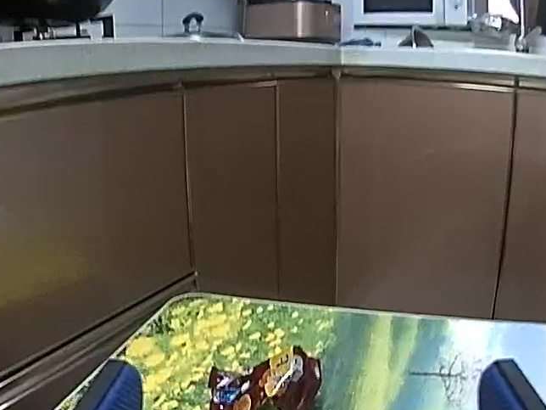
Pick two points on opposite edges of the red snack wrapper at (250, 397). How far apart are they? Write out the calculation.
True size ≈ 10.6 cm
Endpoints: (210, 408), (321, 378)
Apparent size = √((321 − 210)² + (408 − 378)²) = 115 px
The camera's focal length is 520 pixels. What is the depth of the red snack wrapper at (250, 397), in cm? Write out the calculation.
Depth = focal length × true size ÷ apparent size = 520 × 10.6 ÷ 115 = 47.9 cm
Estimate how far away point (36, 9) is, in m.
0.78
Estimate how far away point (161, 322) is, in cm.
64.0
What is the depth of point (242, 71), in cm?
92.4
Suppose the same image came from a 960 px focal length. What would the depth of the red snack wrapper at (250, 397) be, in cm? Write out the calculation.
Depth = focal length × true size ÷ apparent size = 960 × 10.6 ÷ 115 = 88.5 cm
